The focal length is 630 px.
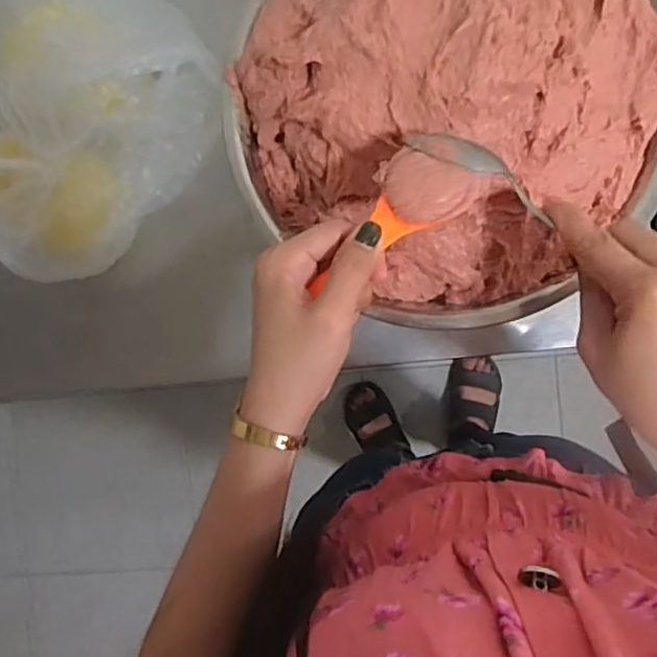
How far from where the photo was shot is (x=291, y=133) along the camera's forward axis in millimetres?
406

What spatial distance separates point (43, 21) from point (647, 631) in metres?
0.450

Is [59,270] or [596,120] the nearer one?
[596,120]

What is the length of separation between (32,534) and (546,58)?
147.8 cm

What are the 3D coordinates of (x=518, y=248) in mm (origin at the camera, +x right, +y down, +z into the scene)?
(116, -49, 389)

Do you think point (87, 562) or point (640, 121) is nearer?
point (640, 121)

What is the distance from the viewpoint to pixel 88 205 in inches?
18.51

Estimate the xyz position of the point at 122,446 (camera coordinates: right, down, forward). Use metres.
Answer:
(-0.456, 0.261, 1.381)

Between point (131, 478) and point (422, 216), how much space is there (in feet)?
4.113

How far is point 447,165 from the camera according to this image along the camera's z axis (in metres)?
0.321

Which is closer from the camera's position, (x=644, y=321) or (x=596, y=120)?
(x=644, y=321)

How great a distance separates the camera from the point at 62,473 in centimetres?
140.1

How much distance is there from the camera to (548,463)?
420mm

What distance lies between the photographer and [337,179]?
1.288 ft

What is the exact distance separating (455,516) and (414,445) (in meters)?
0.950

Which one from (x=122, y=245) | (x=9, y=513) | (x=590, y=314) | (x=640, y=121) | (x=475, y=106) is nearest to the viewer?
(x=590, y=314)

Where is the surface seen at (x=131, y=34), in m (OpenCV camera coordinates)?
(-0.125, -0.186, 0.403)

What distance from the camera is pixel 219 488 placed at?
13.30 inches

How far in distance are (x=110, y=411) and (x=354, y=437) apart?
526 millimetres

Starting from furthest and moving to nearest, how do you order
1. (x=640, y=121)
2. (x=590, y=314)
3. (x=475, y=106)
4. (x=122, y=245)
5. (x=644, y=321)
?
(x=122, y=245)
(x=640, y=121)
(x=475, y=106)
(x=590, y=314)
(x=644, y=321)

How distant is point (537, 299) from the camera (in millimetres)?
418

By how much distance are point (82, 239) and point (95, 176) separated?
0.160ft

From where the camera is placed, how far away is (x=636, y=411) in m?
0.302
